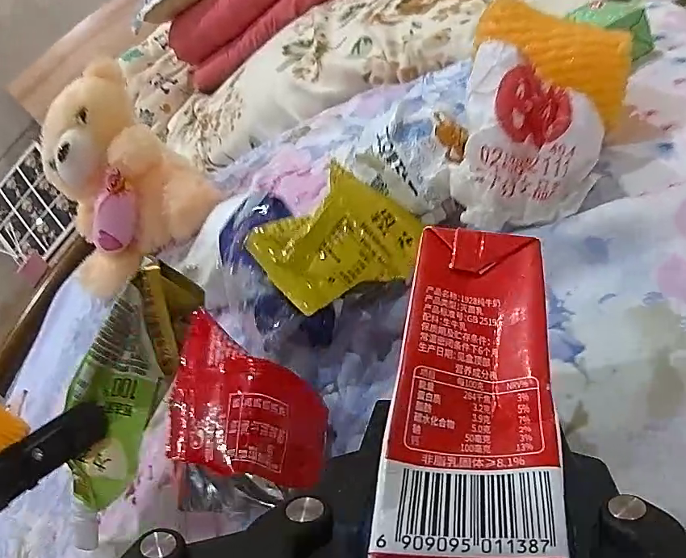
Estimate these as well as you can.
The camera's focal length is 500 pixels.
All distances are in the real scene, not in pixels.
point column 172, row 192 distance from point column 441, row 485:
43.0 centimeters
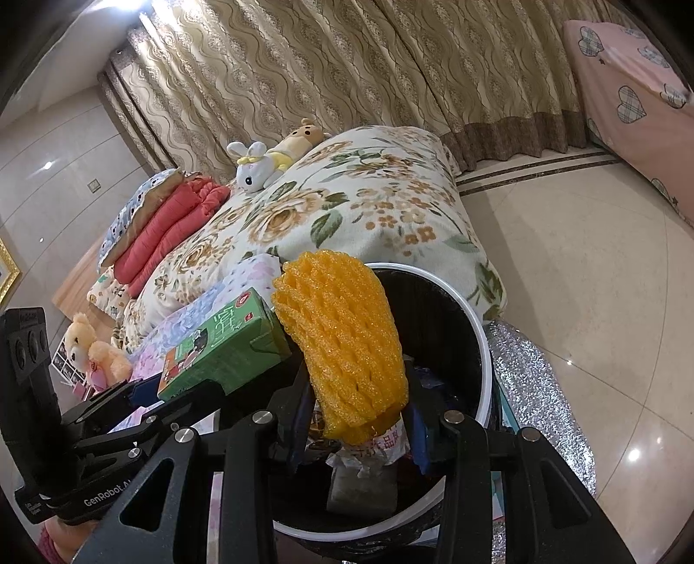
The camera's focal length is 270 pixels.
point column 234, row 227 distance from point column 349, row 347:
65.0 centimeters
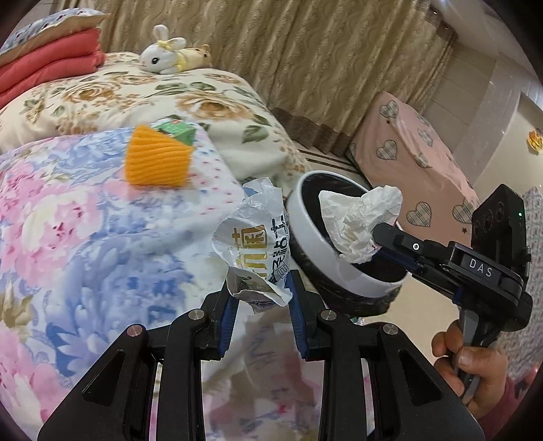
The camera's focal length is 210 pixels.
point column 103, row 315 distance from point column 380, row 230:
22.8 centimeters
